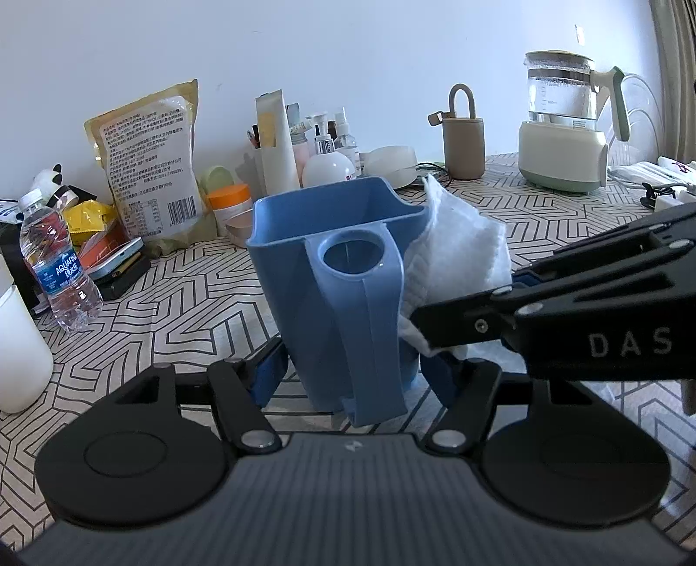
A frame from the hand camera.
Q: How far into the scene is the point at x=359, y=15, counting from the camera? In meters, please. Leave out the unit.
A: 0.427
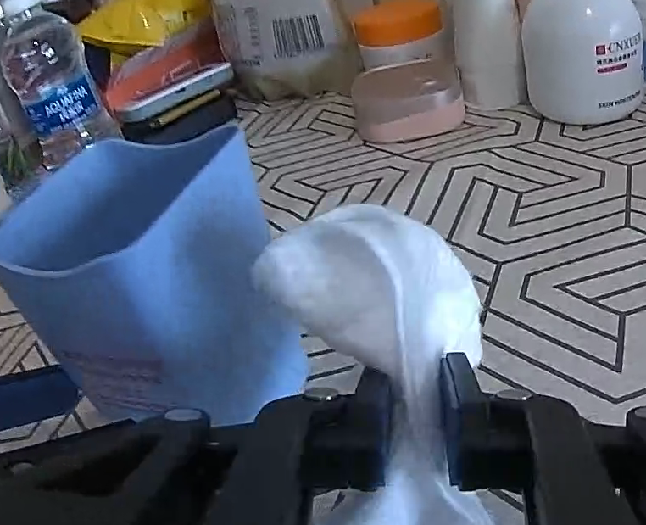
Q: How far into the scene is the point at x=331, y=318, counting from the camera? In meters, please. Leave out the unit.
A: 0.121
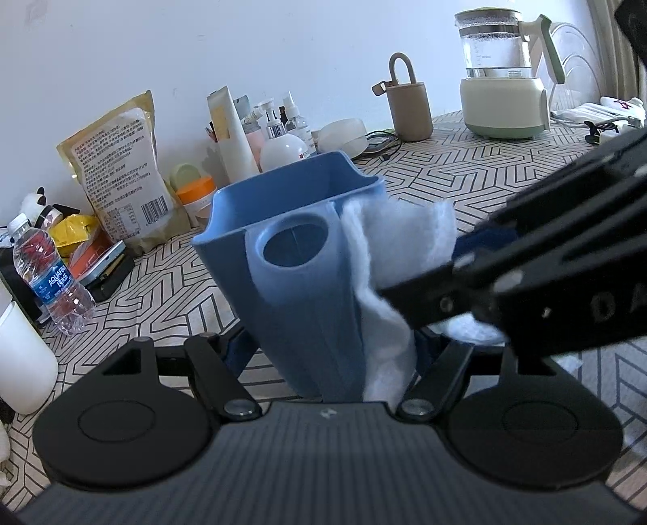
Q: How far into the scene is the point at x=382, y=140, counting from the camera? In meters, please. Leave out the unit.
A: 0.438
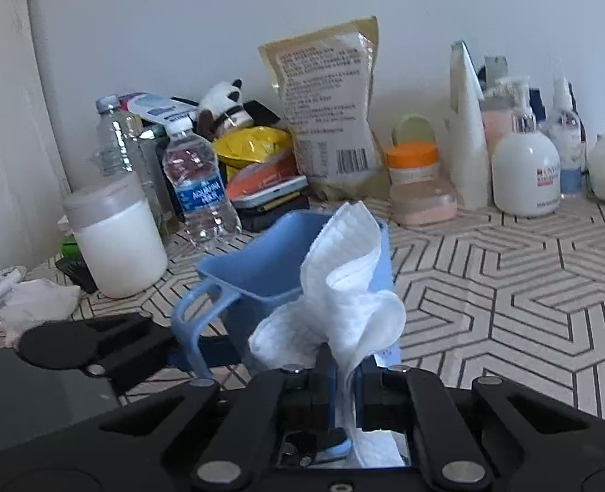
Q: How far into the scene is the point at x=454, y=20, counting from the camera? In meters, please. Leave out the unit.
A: 0.428
